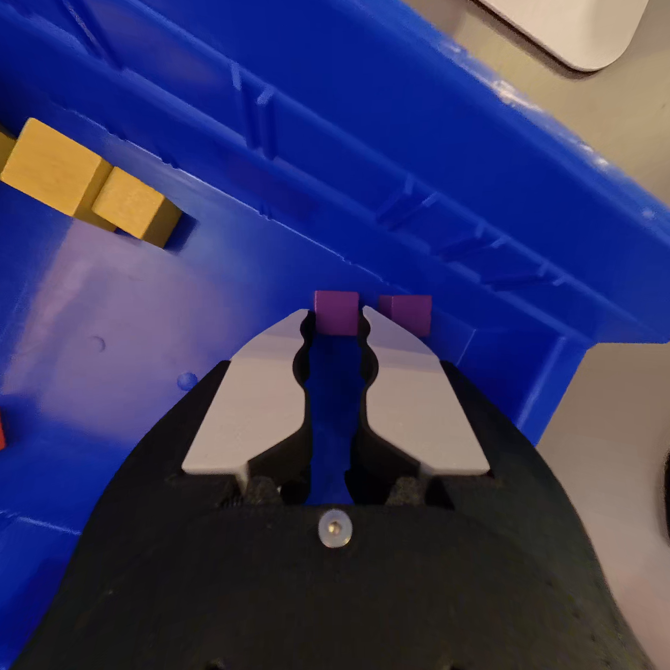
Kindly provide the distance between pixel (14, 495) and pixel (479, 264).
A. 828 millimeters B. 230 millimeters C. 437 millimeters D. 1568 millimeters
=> B. 230 millimeters
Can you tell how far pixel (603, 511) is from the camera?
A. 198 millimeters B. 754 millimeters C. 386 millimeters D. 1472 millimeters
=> A. 198 millimeters
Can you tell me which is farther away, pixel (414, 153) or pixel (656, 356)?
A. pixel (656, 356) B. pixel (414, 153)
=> A. pixel (656, 356)
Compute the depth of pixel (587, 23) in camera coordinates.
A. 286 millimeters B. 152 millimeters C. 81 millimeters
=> B. 152 millimeters
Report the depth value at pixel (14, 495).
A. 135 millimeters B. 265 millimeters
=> A. 135 millimeters
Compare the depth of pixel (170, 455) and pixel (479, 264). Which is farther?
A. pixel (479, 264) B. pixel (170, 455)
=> A. pixel (479, 264)
